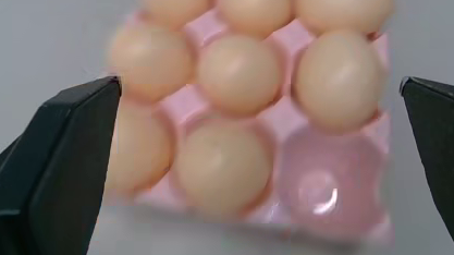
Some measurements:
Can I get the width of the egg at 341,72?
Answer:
0.039 metres.
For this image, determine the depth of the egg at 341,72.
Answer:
0.178 metres.
